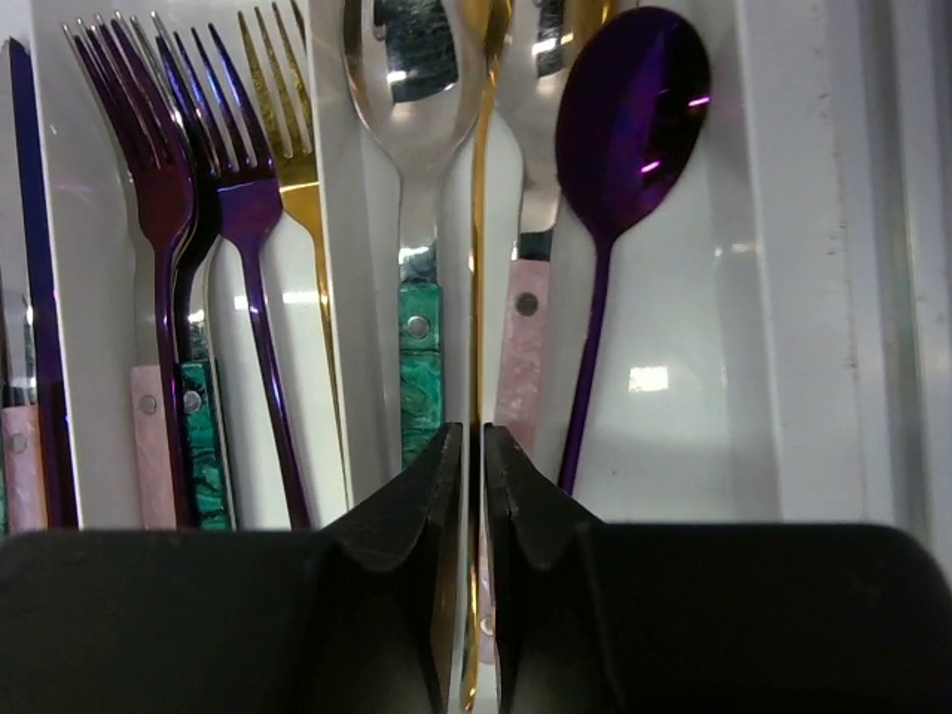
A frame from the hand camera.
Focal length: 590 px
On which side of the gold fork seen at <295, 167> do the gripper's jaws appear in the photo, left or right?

right

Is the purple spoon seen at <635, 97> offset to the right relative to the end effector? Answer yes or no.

yes

